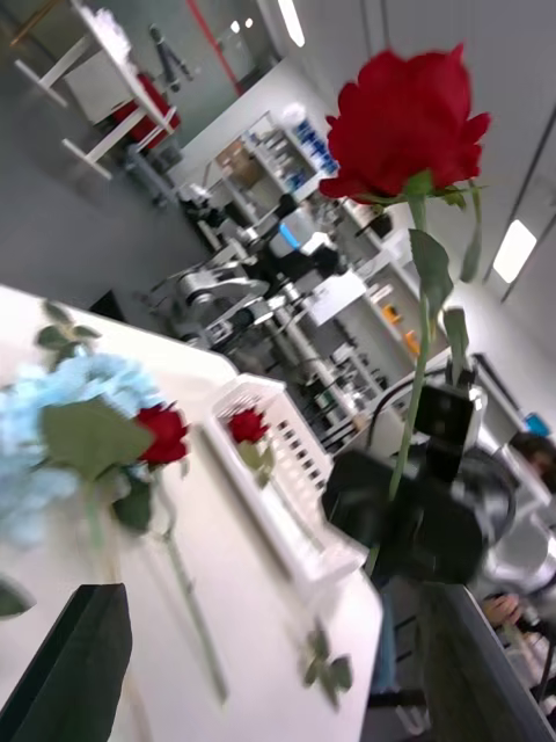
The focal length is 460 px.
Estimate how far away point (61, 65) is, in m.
4.55
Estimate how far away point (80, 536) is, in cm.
42.7
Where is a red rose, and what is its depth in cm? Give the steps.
Position in the image: (249, 426)
Edge pixels: (241, 411), (255, 442)
Span in the image = √((255 - 241)² + (442 - 411)²) = 34 px
True span ≈ 6.4 cm
Distance = focal length · true span / span in the image = 460 · 6.4 / 34 = 86.6 cm
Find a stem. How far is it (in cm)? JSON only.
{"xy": [185, 586], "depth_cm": 51.0}
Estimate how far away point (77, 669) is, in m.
0.09
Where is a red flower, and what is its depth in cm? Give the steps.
Position in the image: (168, 429)
Edge pixels: (158, 405), (166, 463)
Span in the image = √((166 - 158)² + (463 - 405)²) = 59 px
True span ≈ 6.6 cm
Distance = focal length · true span / span in the image = 460 · 6.6 / 59 = 51.5 cm
